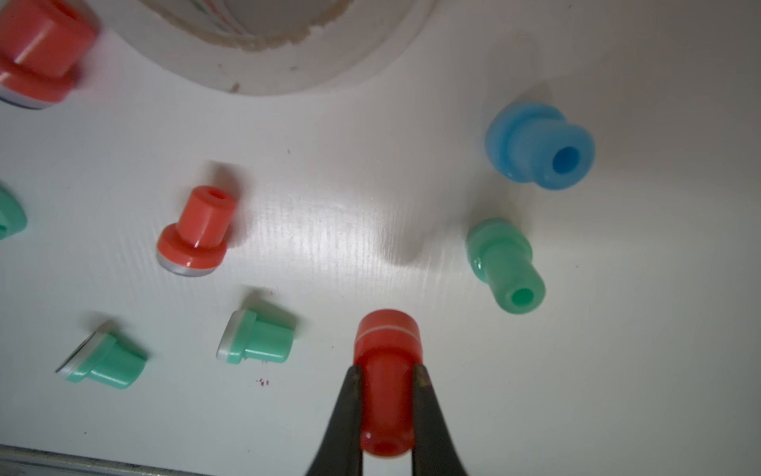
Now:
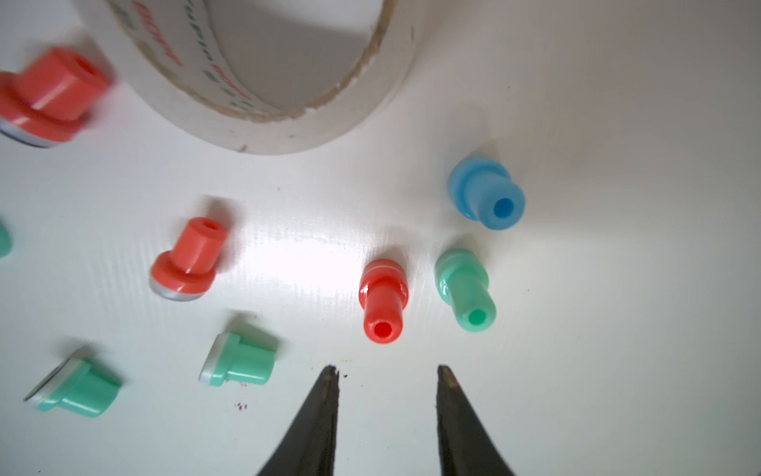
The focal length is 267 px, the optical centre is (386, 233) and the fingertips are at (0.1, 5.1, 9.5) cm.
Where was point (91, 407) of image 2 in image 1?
[119, 379]
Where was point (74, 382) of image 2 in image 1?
[101, 356]
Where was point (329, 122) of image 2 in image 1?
[340, 45]
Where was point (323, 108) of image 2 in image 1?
[332, 25]
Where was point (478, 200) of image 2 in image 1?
[530, 154]
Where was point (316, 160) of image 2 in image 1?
[328, 111]
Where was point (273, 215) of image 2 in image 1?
[284, 182]
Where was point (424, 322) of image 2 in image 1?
[455, 301]
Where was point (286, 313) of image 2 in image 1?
[303, 290]
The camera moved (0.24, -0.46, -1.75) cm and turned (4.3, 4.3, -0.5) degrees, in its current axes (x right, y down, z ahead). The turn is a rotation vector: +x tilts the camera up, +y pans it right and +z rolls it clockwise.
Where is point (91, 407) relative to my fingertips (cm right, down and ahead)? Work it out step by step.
In image 1: (119, 379)
Lens distortion: small
Corrected for the turn = (119, 379) rotated by (-4.3, -4.3, 0.5) degrees = (59, 418)
Shift in x = 59 - 91 = -32 px
Pixels from centre = 59 - 386 = -327 px
Depth = (focal length * move right - pixels from centre * move ahead) / shift = (267 * 0.24 - (-327) * (-1.75)) / (-32) = (64.08 - 572.25) / (-32) = -508.17 / (-32) = 15.9 cm
Right of the camera ≈ -17.7 cm
Down from the camera ≈ 9.7 cm
Offset = (right, down, depth) - fingertips = (-17.7, 9.7, 15.9) - (0.1, 5.1, 9.5) = (-17.8, 4.6, 6.4) cm
Is that point where the fingertips would close? no
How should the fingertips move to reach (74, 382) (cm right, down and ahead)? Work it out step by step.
In image 1: (101, 356)
Lens distortion: small
Corrected for the turn = (101, 356) rotated by (-4.3, -4.3, 0.5) degrees = (39, 391)
Shift in x = 39 - 74 = -35 px
Pixels from centre = 39 - 386 = -347 px
Depth = (focal length * move right - pixels from centre * move ahead) / shift = (267 * 0.24 - (-347) * (-1.75)) / (-35) = (64.08 - 607.25) / (-35) = -543.17 / (-35) = 15.5 cm
Right of the camera ≈ -18.2 cm
Down from the camera ≈ 8.1 cm
Offset = (right, down, depth) - fingertips = (-18.2, 8.1, 15.5) - (0.1, 5.1, 9.5) = (-18.3, 3.0, 6.0) cm
Is that point where the fingertips would close? no
